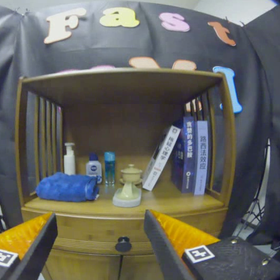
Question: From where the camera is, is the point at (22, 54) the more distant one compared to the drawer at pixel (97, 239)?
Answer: Yes

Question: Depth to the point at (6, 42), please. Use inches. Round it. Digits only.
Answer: 25

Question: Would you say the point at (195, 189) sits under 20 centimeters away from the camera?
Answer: No

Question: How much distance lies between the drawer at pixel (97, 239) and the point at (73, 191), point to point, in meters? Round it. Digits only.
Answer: 0.16

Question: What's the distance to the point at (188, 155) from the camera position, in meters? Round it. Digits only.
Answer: 0.52

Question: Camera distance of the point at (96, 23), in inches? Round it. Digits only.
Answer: 32

